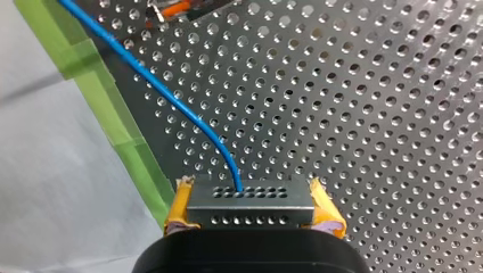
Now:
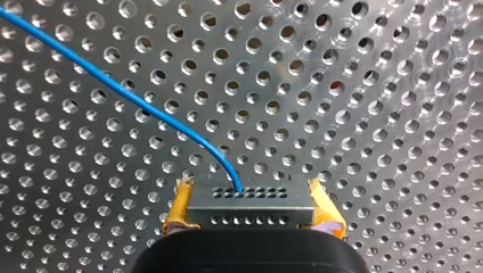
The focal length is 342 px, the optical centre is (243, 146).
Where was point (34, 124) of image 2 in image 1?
[260, 149]
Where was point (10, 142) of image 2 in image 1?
[242, 161]
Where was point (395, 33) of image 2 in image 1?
out of view
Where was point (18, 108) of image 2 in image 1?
[251, 140]
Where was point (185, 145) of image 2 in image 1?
[358, 159]
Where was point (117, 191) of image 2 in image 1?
hidden
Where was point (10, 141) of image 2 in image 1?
[241, 160]
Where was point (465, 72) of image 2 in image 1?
out of view
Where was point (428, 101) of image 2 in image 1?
out of view
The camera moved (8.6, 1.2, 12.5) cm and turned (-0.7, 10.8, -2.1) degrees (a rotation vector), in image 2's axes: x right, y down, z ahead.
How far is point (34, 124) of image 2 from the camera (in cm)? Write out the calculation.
In image 1: (260, 149)
Lens distortion: small
With the camera's turn undone = (260, 149) rotated by (0.7, -10.8, 2.1) degrees = (195, 144)
Shift in x = 195 − 34 = 161 px
Pixels from centre = 195 − 243 = -48 px
Depth = (focal length × move right − pixels from centre × move ahead) ÷ shift = (342 × 8.6 − (-48) × 12.5) ÷ 161 = (2941.2 − (-600)) ÷ 161 = 3541.2 ÷ 161 = 22.0 cm
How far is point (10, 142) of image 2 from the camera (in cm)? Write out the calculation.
In image 1: (242, 161)
Lens distortion: small
With the camera's turn undone = (242, 161) rotated by (0.7, -10.8, 2.1) degrees = (176, 156)
Shift in x = 176 − 10 = 166 px
Pixels from centre = 176 − 243 = -67 px
Depth = (focal length × move right − pixels from centre × move ahead) ÷ shift = (342 × 8.6 − (-67) × 12.5) ÷ 166 = (2941.2 − (-837.5)) ÷ 166 = 3778.7 ÷ 166 = 22.8 cm
